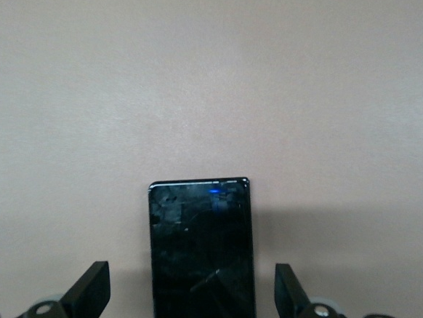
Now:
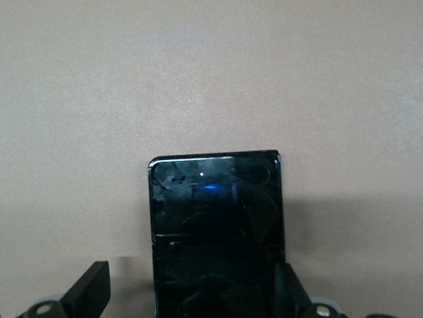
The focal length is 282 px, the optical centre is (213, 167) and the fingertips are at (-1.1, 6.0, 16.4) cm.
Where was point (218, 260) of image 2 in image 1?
[202, 261]
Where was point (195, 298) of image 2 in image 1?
[183, 291]
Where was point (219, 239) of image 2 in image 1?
[203, 245]
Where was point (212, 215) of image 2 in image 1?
[197, 226]
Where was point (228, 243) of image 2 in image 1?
[209, 248]
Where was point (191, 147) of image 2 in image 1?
[181, 173]
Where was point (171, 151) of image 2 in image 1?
[165, 177]
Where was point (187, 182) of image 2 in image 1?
[178, 201]
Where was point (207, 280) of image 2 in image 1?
[193, 277]
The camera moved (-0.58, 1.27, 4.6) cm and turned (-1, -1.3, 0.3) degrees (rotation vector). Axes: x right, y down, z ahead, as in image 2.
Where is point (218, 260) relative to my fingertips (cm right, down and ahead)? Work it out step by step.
Same point in image 1: (202, 261)
Lens distortion: small
Corrected for the turn = (202, 261) rotated by (1, 1.3, -0.3) degrees = (209, 256)
Shift in x = 209 - 218 = -9 px, too small to triangulate
Depth by eye: about 15.1 cm
Right of the camera = (x - centre x) * depth / focal length = (218 - 213) * 15.1 / 282 = 0.3 cm
Down from the camera = (y - centre y) * depth / focal length = (260 - 167) * 15.1 / 282 = 5.0 cm
From the fingertips = (right, down, depth) - fingertips = (0.3, 5.0, 15.1) - (-1.1, 6.0, 16.4) = (1.4, -1.0, -1.3) cm
Between the fingers? maybe
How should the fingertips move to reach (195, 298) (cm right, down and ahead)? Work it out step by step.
Same point in image 1: (183, 291)
Lens distortion: small
Corrected for the turn = (183, 291) rotated by (1, 1.3, -0.3) degrees = (190, 285)
Shift in y = 285 - 298 = -13 px
Pixels from centre = 285 - 167 = 118 px
Depth = (focal length * move down - pixels from centre * move ahead) / shift = (282 * 1.27 - 118 * 4.6) / (-13) = (358.14 - 542.8) / (-13) = -184.66 / (-13) = 14.2 cm
Right of the camera = (x - centre x) * depth / focal length = (195 - 213) * 14.2 / 282 = -0.9 cm
Down from the camera = (y - centre y) * depth / focal length = (298 - 167) * 14.2 / 282 = 6.6 cm
From the fingertips = (right, down, depth) - fingertips = (-0.9, 6.6, 14.2) - (-1.1, 6.0, 16.4) = (0.2, 0.6, -2.2) cm
Between the fingers? yes
